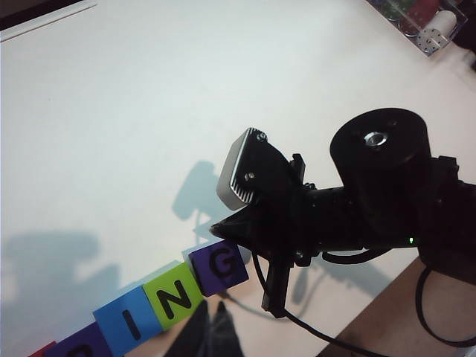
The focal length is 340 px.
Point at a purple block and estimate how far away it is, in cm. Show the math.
Pixel: (217, 263)
Endpoints: (196, 275), (241, 258)
Size in the image = √((241 - 196)² + (275 - 258)²) = 48 px
Real size ≈ 5.2 cm
Depth = focal length · real size / size in the image = 340 · 5.2 / 48 = 36.8 cm
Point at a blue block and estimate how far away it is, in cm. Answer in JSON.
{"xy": [128, 321], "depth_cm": 33.6}
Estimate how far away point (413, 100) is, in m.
0.555
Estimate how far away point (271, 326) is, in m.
0.413
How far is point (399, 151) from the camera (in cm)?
20.9
